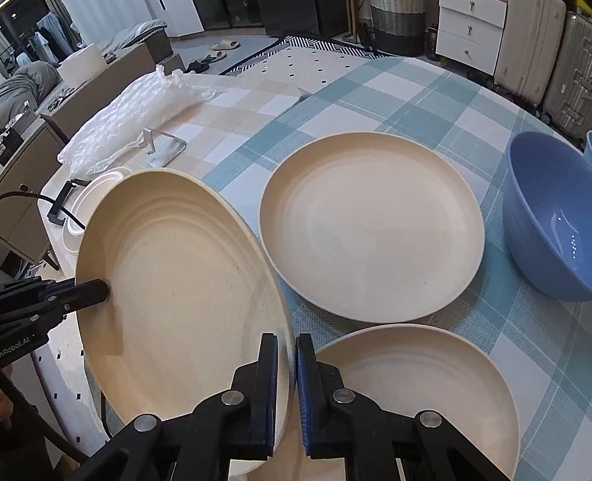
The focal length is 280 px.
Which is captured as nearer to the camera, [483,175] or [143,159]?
[483,175]

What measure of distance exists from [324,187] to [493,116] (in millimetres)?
331

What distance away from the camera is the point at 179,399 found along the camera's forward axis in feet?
0.493

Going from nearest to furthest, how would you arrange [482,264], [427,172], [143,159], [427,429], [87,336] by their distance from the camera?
[427,429], [87,336], [482,264], [427,172], [143,159]

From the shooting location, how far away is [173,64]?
133.8 cm

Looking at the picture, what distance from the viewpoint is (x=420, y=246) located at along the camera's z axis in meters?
0.247

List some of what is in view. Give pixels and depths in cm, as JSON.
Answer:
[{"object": "large cream plate", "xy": [178, 296], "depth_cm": 15.5}]

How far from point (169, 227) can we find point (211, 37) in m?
2.912

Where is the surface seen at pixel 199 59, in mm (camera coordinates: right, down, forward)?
(-735, -1475, 1823)

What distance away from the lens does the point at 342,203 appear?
28.0 cm

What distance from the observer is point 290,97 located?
572mm

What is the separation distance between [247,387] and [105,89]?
115.7 centimetres

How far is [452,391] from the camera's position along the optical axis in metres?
0.174

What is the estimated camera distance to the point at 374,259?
0.814 feet

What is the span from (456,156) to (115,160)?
0.640 metres

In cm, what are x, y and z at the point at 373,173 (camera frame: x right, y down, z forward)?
(8.2, -7.3, 28.8)

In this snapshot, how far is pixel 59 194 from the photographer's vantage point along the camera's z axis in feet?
1.671

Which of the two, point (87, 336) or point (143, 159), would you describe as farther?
point (143, 159)
